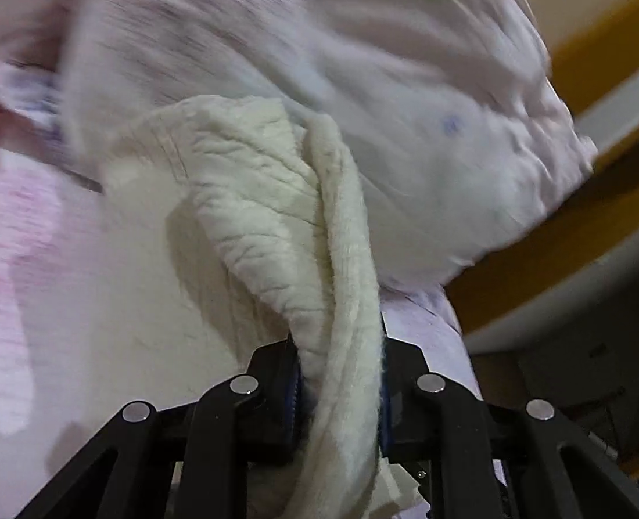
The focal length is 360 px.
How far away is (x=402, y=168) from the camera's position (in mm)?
251

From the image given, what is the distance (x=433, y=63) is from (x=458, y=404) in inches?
8.66

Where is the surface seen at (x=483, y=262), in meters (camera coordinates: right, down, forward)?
(0.806, 0.028, 1.645)

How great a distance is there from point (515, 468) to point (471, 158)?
0.256 meters

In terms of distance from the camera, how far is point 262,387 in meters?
0.082

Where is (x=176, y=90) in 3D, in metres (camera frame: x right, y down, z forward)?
(-0.084, -0.095, 0.177)

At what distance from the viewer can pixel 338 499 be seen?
0.071 metres

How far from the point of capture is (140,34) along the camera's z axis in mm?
153

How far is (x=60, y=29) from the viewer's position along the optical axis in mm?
168

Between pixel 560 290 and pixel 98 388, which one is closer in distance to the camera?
pixel 98 388

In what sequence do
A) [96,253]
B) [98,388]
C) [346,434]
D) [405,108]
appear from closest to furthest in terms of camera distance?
1. [346,434]
2. [98,388]
3. [96,253]
4. [405,108]

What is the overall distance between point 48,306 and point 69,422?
65 millimetres

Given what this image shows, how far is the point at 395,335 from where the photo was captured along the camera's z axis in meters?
0.443

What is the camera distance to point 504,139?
0.909 feet

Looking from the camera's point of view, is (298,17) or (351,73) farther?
(351,73)

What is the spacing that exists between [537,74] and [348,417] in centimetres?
32.4

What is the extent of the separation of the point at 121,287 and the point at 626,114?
82.0 cm

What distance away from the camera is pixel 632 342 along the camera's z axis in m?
2.753

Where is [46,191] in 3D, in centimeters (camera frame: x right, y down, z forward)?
(-17.9, -3.8, 18.0)

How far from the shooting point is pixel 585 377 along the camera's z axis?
10.219 feet

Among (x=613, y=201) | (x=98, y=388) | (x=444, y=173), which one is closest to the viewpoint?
(x=98, y=388)

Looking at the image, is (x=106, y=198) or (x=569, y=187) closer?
(x=106, y=198)

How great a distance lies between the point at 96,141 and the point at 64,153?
0.101 feet
